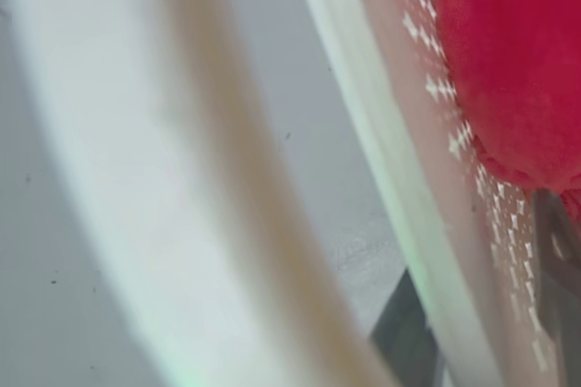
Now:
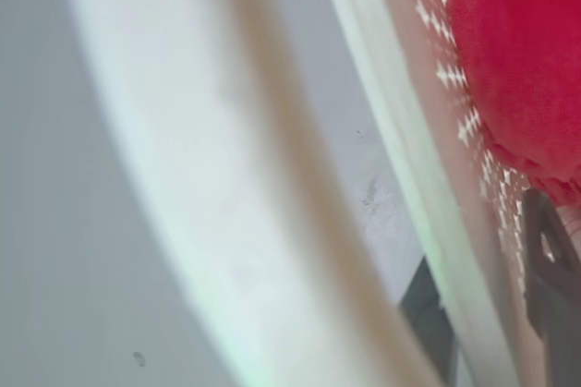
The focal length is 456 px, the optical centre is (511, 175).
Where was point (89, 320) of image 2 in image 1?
out of view
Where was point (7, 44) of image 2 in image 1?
out of view
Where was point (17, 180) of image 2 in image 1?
out of view
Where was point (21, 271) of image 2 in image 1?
out of view
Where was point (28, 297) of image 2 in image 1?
out of view
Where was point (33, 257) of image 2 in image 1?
out of view
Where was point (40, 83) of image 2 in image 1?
out of view
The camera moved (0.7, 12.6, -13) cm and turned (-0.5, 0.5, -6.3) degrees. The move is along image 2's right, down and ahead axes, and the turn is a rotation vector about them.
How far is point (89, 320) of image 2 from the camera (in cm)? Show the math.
Match in image 1: out of view, so can't triangulate
Depth ≈ 37.5 cm
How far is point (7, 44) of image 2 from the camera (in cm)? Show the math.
Match in image 1: out of view, so can't triangulate
Depth ≈ 33.6 cm
